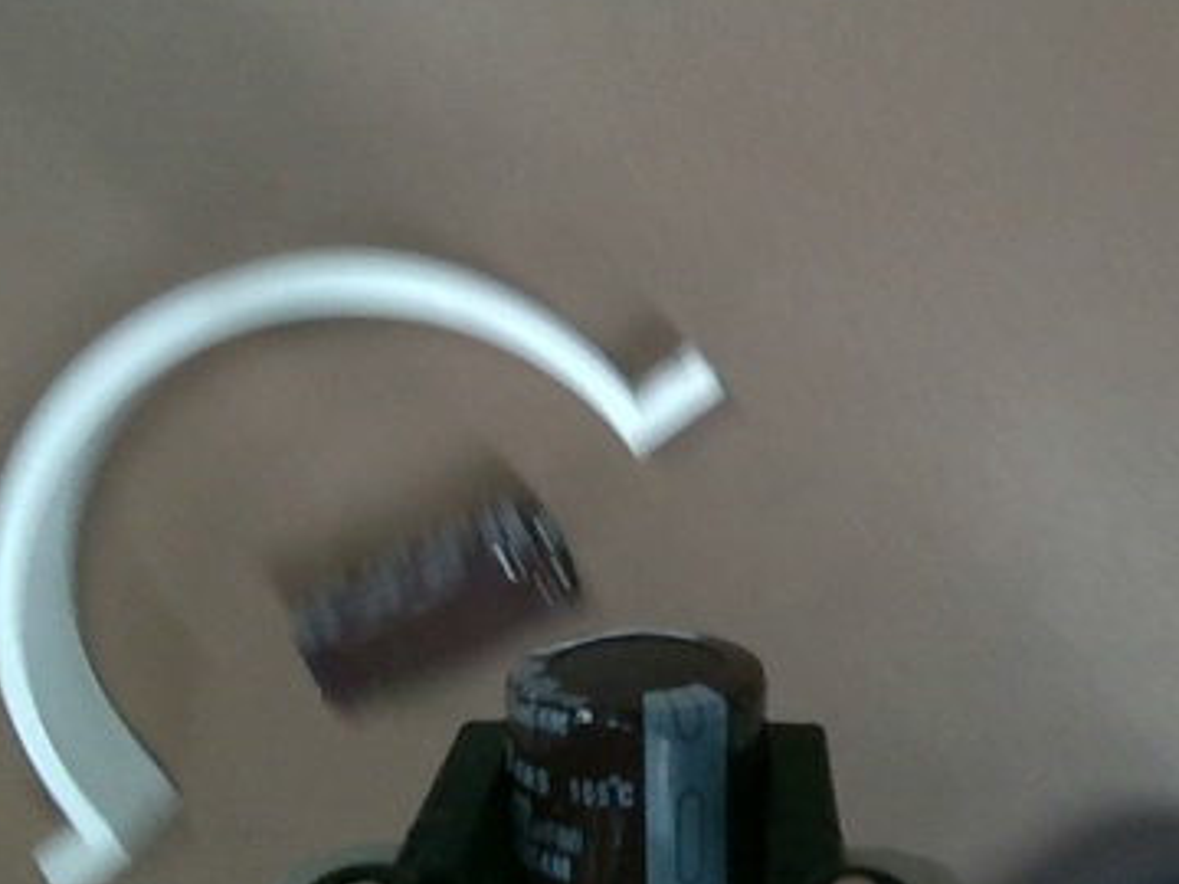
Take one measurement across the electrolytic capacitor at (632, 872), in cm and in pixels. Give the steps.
Physical span: about 2.4 cm
Opposite edges: (519, 872), (735, 872)
Span in the image = 735 - 519 = 216 px
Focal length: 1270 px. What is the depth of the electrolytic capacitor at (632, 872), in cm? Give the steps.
Distance = focal length * physical span / span in the image = 1270 * 2.4 / 216 = 14.1 cm
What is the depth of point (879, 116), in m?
0.303
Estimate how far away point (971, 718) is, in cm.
33.2
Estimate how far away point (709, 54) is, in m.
0.298
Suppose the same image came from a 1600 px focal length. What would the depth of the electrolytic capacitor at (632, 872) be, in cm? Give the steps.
Distance = focal length * physical span / span in the image = 1600 * 2.4 / 216 = 17.8 cm
